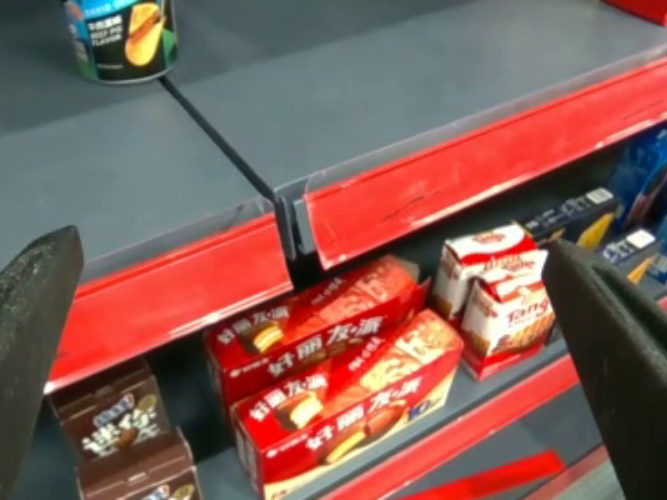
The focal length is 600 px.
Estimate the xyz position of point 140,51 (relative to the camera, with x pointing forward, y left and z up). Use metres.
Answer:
(0.370, 0.119, 0.122)

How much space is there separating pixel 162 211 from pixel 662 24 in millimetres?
378

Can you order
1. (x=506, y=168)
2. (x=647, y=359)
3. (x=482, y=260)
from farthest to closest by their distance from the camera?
(x=482, y=260) > (x=506, y=168) > (x=647, y=359)

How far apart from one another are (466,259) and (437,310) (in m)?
0.087

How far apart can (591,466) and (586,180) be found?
21.19 inches

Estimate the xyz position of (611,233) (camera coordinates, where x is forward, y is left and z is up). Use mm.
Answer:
(931, -395, 21)

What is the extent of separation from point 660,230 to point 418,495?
546 mm

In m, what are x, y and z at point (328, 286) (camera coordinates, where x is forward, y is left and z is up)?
(0.667, 0.009, -0.040)

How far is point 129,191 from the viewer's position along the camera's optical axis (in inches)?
11.83

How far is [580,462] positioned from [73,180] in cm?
106.5

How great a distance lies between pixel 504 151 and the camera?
380mm

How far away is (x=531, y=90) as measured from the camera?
38.6 centimetres

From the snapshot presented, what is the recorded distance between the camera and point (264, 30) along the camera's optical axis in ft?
1.401

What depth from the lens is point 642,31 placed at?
45.4 cm

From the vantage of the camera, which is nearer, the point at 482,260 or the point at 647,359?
the point at 647,359

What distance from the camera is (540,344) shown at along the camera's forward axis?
0.747 metres

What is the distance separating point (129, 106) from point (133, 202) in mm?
98

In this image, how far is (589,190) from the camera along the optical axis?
0.878m

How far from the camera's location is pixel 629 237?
2.571 ft

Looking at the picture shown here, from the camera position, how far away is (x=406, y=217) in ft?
1.137

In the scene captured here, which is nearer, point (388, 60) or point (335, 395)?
point (388, 60)

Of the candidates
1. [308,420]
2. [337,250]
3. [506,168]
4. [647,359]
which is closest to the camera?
[647,359]
